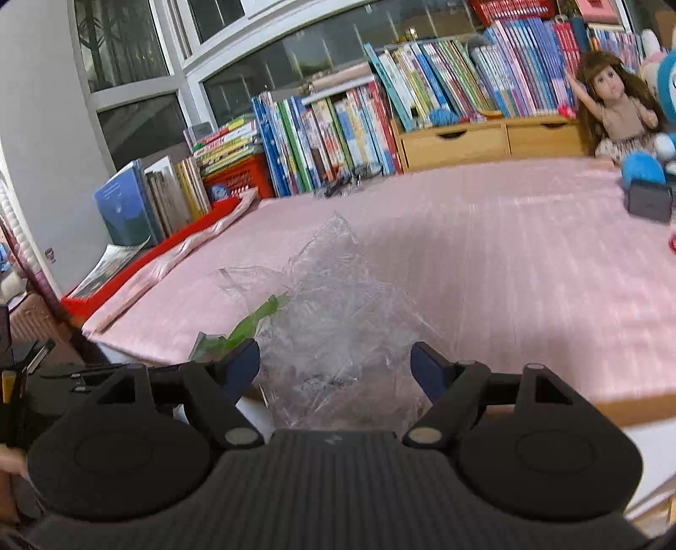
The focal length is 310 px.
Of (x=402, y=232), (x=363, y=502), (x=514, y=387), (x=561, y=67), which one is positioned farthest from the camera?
(x=561, y=67)

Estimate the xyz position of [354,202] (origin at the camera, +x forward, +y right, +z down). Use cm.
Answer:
(59.2, 3.9, -12.9)

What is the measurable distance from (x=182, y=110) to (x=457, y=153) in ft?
3.354

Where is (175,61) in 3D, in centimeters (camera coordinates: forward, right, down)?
(92.1, -62.6, -81.9)

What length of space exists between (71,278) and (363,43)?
111.8cm

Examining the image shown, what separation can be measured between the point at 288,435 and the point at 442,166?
0.715m

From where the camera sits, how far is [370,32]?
0.788 m

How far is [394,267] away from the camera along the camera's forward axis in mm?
333

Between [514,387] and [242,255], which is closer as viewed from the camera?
[514,387]

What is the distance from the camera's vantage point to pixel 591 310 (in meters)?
0.181

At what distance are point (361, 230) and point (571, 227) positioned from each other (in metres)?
0.287

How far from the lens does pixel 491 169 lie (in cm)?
53.9

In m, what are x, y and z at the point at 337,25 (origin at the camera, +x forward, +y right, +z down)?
(0.795, 0.010, -0.790)

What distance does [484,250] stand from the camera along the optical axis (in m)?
0.304

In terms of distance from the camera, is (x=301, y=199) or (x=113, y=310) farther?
(x=301, y=199)

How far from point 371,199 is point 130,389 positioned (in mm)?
543

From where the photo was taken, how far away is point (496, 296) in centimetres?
24.0

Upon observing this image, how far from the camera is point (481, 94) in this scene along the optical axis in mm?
597

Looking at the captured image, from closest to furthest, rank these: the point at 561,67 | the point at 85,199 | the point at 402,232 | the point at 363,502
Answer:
1. the point at 363,502
2. the point at 402,232
3. the point at 561,67
4. the point at 85,199

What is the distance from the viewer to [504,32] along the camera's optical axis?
0.465 metres

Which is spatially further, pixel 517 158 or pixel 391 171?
pixel 391 171

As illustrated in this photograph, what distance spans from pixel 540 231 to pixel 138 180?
0.808m

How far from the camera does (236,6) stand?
0.837 metres
